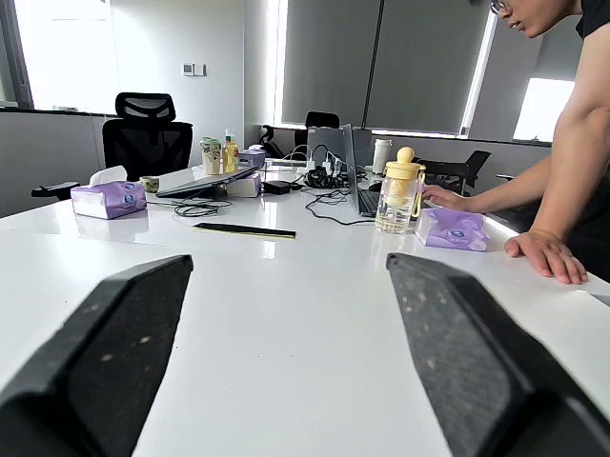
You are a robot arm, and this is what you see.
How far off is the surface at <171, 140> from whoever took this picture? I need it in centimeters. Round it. 162 cm.
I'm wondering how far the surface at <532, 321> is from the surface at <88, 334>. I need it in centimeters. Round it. 47 cm.
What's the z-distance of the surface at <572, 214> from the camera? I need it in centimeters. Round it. 56 cm.
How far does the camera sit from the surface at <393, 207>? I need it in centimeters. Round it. 65 cm.
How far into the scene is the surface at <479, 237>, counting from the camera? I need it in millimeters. 577 mm.
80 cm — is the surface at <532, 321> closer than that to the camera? Yes.
